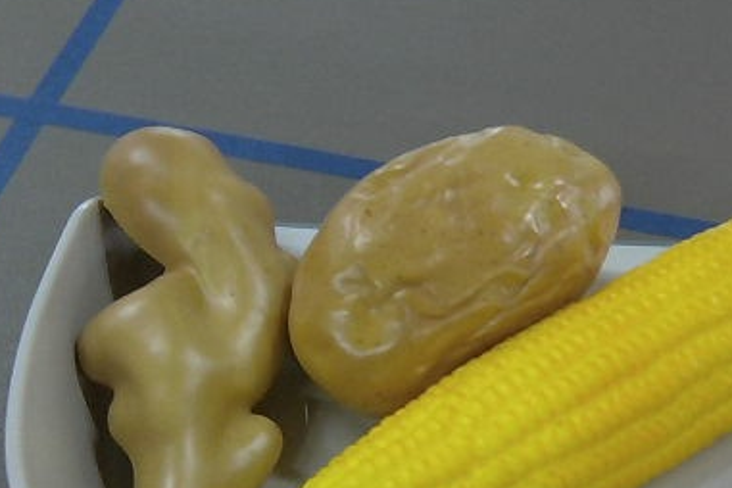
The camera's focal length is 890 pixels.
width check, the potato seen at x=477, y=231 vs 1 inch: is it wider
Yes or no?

Yes

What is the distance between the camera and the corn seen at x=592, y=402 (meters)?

0.192 meters

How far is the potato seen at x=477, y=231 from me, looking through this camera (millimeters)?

204 millimeters

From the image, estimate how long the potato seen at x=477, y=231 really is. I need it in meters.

0.086 meters

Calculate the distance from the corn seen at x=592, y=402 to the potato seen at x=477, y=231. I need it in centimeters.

4.7 centimeters

